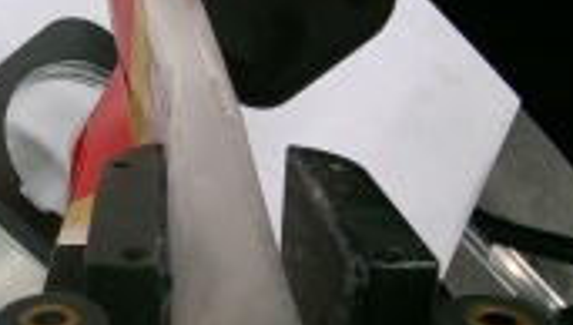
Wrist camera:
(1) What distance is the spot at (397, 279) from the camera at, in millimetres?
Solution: about 82mm
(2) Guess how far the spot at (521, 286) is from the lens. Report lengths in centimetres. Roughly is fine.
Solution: about 158cm
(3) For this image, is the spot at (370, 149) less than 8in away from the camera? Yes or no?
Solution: no
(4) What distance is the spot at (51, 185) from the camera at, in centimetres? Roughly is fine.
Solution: about 30cm
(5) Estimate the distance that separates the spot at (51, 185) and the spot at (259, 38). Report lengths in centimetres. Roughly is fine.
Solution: about 12cm
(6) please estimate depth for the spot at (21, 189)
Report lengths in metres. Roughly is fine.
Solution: about 0.20m
